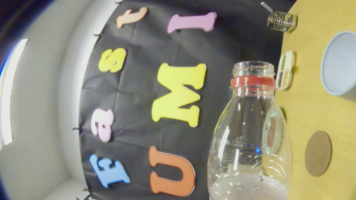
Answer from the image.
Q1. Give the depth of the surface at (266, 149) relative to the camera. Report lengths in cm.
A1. approximately 8.0 cm

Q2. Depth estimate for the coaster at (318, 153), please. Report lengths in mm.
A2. approximately 250 mm

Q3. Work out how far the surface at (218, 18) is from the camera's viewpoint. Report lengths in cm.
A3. approximately 91.0 cm

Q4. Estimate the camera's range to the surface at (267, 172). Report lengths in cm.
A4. approximately 7.7 cm

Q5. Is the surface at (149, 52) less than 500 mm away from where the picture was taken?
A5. nope

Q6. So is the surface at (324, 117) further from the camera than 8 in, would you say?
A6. yep

